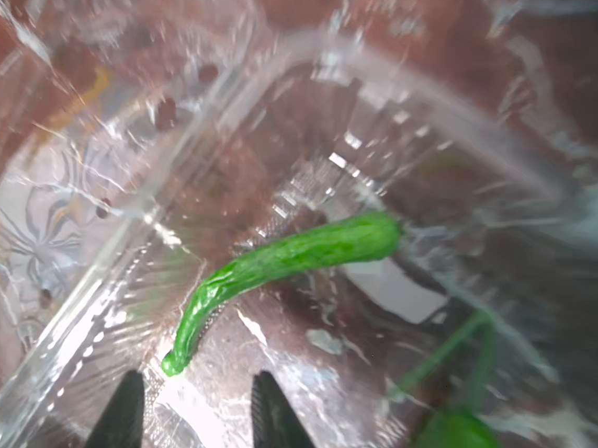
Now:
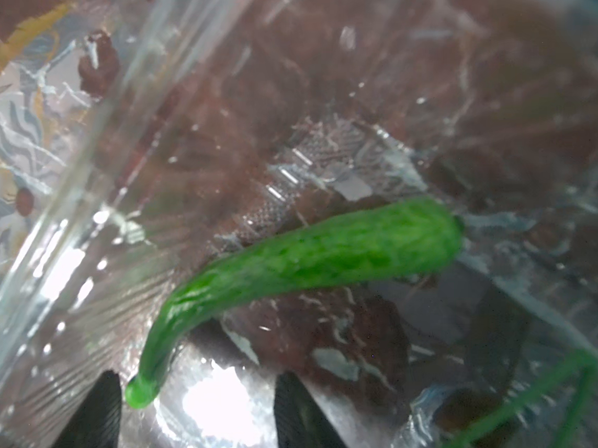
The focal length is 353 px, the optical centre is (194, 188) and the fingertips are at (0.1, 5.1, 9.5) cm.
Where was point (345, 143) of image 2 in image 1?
[327, 178]
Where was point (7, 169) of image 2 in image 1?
[78, 192]
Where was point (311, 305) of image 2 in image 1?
[305, 295]
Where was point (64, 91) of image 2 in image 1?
[128, 137]
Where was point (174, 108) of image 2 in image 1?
[210, 153]
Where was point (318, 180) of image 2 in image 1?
[310, 203]
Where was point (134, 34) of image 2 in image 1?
[183, 101]
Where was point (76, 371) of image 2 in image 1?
[119, 354]
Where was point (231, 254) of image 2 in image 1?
[247, 253]
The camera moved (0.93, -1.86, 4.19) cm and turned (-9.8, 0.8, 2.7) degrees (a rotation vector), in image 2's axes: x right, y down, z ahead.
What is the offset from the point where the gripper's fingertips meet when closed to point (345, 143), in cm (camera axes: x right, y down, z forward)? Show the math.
Same point in image 1: (327, 178)
Lens distortion: small
Without the rotation = (327, 178) rotated by (9.8, -0.8, -2.7) degrees = (322, 111)
Disparity in y = 111 - 143 = -32 px
Pixels from centre = 111 - 188 = -77 px
Depth = (focal length × move down - pixels from centre × move ahead) / disparity = (353 × (-1.86) - (-77) × 4.19) / (-32) = (-656.58 - (-322.63)) / (-32) = -333.95 / (-32) = 10.4 cm
Right of the camera = (x - centre x) × depth / focal length = (345 - 194) × 10.4 / 353 = 4.4 cm
Down from the camera = (y - centre y) × depth / focal length = (143 - 188) × 10.4 / 353 = -1.3 cm
Offset = (right, down, depth) - fingertips = (4.4, -1.3, 10.4) - (0.1, 5.1, 9.5) = (4.3, -6.4, 0.9) cm
If I closed now, would that point be between the fingertips? no
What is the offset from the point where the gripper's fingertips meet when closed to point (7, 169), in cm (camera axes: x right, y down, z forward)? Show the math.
Same point in image 1: (78, 192)
Lens distortion: small
Without the rotation = (78, 192) rotated by (9.8, -0.8, -2.7) degrees = (70, 137)
Disparity in x = 70 - 7 = 63 px
Pixels from centre = 70 - 194 = -124 px
Depth = (focal length × move right - pixels from centre × move ahead) / disparity = (353 × 0.93 - (-124) × 4.19) / 63 = (328.29 - (-519.56)) / 63 = 847.85 / 63 = 13.5 cm
Right of the camera = (x - centre x) × depth / focal length = (7 - 194) × 13.5 / 353 = -7.2 cm
Down from the camera = (y - centre y) × depth / focal length = (169 - 188) × 13.5 / 353 = -0.7 cm
Offset = (right, down, depth) - fingertips = (-7.2, -0.7, 13.5) - (0.1, 5.1, 9.5) = (-7.3, -5.8, 4.0) cm
If I closed now, would that point be between the fingertips? no
